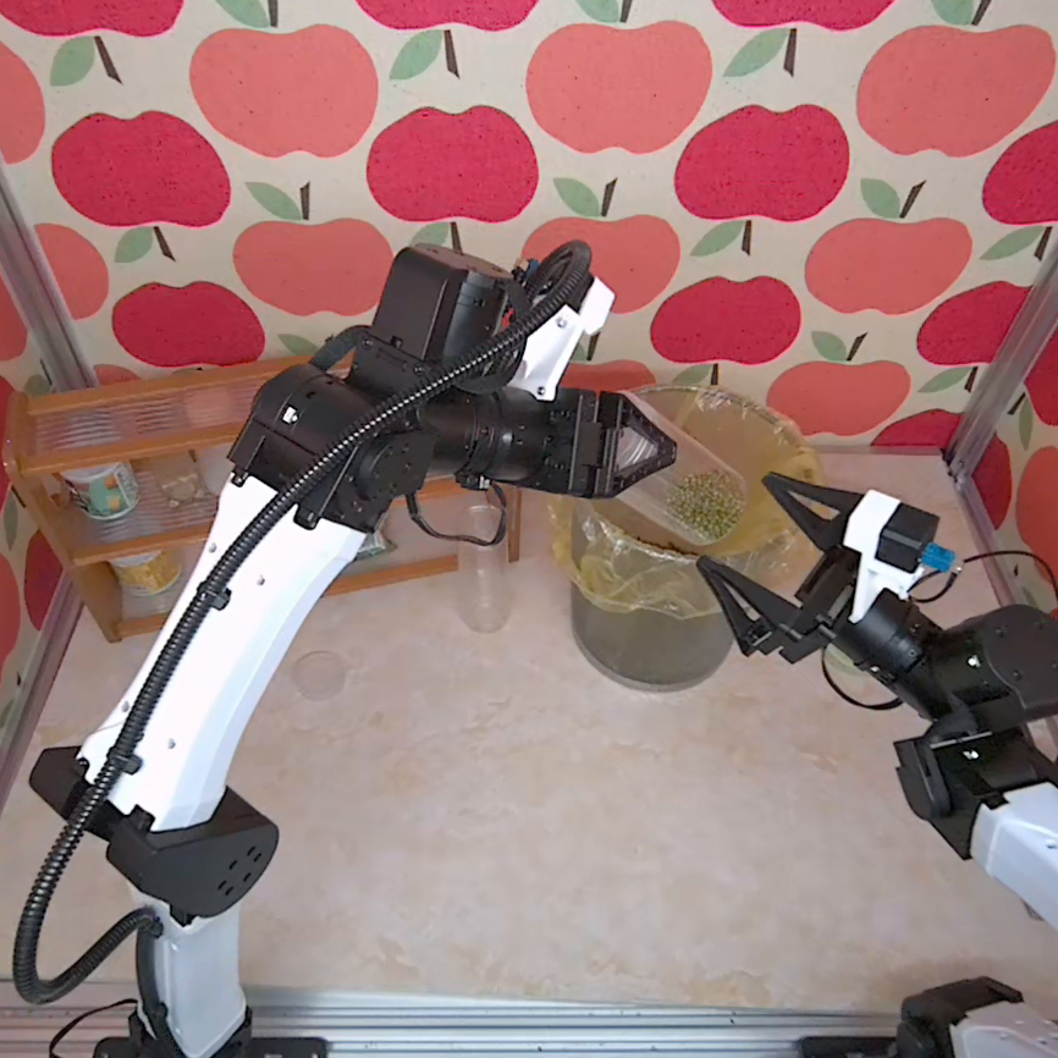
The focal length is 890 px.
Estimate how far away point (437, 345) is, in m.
0.471
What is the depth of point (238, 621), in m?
0.442
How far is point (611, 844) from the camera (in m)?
0.893
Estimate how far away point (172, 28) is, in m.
0.862
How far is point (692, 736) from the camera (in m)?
0.967
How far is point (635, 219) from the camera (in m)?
1.016
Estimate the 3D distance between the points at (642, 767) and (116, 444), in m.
0.616
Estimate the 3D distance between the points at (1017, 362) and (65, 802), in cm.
116.4
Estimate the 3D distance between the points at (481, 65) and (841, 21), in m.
0.352
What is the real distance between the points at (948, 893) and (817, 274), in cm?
68.7
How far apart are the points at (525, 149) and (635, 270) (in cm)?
20.0
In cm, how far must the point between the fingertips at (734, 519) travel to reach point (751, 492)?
2.4
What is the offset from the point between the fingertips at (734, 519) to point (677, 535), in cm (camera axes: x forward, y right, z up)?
0.5, -4.1, -1.2
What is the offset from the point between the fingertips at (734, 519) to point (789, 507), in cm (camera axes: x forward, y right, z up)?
2.5, 4.9, 1.0
